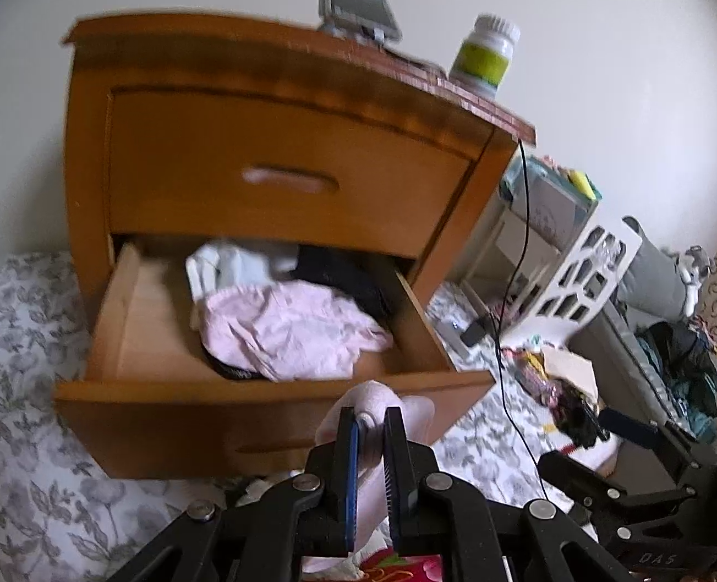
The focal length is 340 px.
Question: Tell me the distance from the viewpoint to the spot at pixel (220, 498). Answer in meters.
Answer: The spot at pixel (220, 498) sits about 0.352 meters away.

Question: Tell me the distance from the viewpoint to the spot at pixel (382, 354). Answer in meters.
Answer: The spot at pixel (382, 354) sits about 0.423 meters away.

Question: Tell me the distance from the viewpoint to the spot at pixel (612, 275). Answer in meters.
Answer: The spot at pixel (612, 275) sits about 0.807 meters away.

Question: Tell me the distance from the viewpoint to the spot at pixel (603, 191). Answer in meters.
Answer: The spot at pixel (603, 191) sits about 0.909 meters away.

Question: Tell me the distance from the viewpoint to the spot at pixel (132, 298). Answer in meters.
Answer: The spot at pixel (132, 298) sits about 0.346 meters away.

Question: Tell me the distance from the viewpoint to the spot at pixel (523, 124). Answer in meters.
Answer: The spot at pixel (523, 124) sits about 0.311 meters away.

